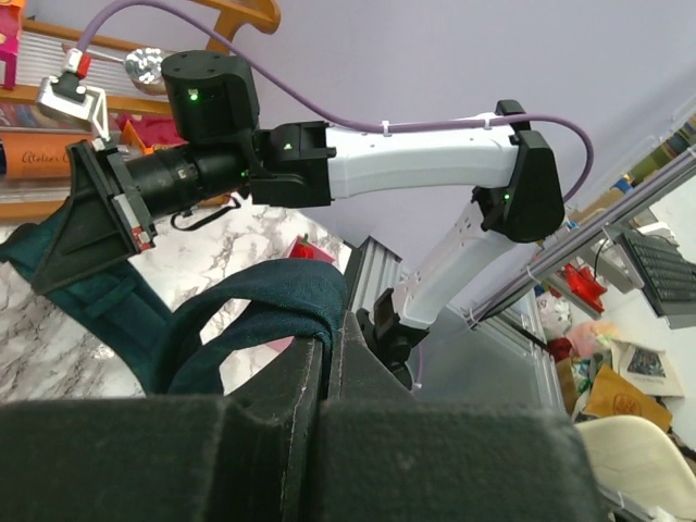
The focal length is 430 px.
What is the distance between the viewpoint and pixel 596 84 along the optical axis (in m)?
0.713

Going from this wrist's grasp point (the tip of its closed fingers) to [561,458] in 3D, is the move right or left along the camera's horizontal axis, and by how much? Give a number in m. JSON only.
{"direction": "right", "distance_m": 0.021}

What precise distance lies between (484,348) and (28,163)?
87.0 cm

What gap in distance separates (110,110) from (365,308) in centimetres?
50.5

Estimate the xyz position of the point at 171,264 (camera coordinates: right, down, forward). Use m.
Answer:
(-0.257, -0.002, 0.607)

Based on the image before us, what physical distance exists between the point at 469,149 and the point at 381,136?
0.083 metres

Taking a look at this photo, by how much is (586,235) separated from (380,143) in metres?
0.569

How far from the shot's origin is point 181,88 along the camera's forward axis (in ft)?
1.097

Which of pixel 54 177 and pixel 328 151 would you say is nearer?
pixel 328 151

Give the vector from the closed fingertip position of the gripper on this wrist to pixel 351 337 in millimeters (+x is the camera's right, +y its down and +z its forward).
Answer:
(7, 0, -36)

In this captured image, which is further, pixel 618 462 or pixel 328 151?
pixel 618 462

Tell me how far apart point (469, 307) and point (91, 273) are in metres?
0.804

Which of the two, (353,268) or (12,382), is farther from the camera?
(353,268)

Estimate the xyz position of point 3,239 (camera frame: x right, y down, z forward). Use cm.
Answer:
(-40.5, -3.1, 49.2)

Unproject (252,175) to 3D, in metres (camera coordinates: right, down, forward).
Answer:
(-0.089, -0.082, 0.386)

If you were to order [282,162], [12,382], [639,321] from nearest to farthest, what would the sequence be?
[282,162] < [12,382] < [639,321]

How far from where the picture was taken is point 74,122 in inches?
14.04

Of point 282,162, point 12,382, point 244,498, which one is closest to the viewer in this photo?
point 244,498

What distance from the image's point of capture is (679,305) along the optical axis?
689mm

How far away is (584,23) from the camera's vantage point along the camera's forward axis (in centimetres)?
66.0

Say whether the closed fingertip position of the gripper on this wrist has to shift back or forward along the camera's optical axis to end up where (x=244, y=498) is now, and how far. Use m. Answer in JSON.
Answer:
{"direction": "back", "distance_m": 0.105}

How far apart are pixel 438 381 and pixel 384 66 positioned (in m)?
0.571

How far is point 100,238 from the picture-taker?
0.354 m

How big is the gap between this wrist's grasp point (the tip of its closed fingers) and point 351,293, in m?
0.660

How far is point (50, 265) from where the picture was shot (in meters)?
0.343

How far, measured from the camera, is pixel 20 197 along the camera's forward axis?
0.518 metres

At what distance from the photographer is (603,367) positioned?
2206mm
